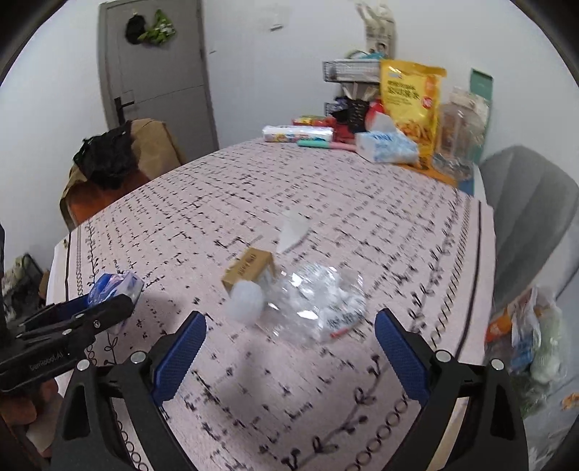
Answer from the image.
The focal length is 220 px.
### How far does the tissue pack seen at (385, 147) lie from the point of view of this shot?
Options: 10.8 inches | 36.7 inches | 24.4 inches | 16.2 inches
16.2 inches

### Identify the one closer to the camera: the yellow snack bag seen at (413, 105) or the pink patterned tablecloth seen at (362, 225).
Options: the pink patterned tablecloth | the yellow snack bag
the pink patterned tablecloth

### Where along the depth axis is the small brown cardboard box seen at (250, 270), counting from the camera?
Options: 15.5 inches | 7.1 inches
7.1 inches

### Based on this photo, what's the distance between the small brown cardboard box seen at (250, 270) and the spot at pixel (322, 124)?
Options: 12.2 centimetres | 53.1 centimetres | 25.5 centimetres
53.1 centimetres

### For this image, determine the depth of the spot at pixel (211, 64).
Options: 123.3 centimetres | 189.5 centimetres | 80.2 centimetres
123.3 centimetres

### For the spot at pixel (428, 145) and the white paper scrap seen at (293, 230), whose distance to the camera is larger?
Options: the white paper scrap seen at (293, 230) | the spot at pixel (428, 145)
the spot at pixel (428, 145)

